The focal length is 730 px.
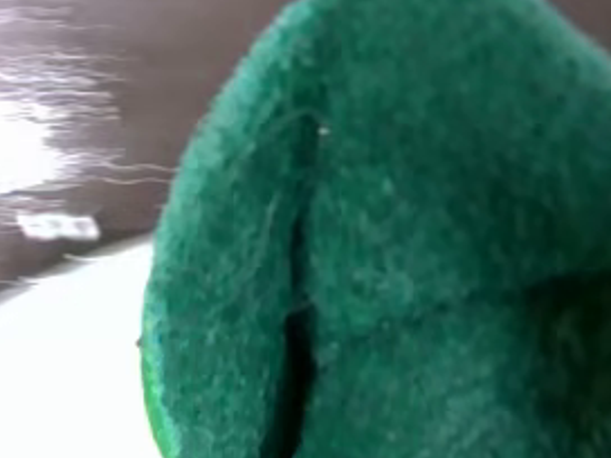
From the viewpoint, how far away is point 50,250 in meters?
0.099

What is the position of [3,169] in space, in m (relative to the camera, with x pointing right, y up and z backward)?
(-0.041, 0.008, -0.097)

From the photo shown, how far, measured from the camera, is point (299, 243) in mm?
75

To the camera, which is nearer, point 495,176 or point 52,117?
point 495,176

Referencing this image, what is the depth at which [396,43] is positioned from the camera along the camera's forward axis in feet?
0.256

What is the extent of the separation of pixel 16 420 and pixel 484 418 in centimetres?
6.8

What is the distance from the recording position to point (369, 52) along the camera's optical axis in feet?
0.255

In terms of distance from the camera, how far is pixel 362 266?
74 millimetres

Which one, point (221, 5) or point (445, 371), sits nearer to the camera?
point (445, 371)

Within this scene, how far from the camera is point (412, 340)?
0.072 metres

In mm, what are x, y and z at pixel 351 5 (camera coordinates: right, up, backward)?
(5, 24, -79)

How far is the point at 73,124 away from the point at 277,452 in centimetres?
5.2

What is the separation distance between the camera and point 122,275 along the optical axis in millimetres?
97

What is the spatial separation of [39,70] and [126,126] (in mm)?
14

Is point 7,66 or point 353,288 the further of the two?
point 7,66

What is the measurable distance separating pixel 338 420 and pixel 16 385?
0.053m

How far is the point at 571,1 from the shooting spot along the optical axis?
0.092m

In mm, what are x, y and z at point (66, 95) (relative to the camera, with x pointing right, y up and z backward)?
(-32, 18, -96)

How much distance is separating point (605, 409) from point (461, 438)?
0.57 inches

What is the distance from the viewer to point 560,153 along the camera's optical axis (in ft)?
0.247
